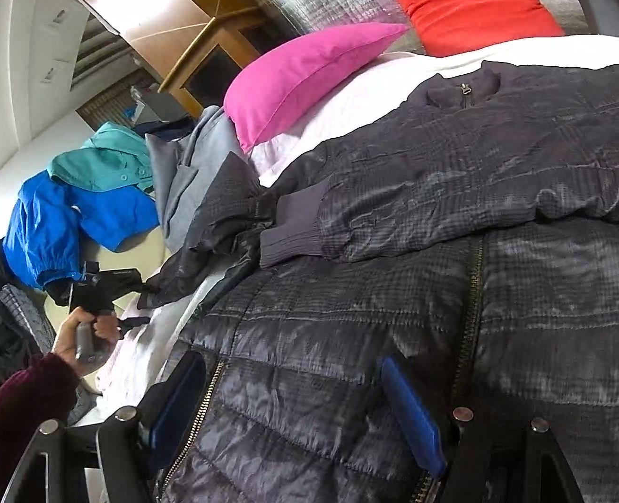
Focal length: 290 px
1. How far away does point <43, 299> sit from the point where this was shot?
19.5 inches
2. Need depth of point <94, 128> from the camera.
126.2 inches
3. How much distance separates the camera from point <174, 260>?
20.2 inches
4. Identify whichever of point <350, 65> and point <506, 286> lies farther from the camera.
point <350, 65>
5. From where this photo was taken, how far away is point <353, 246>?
7.9 inches
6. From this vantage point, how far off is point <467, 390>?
3.7 inches
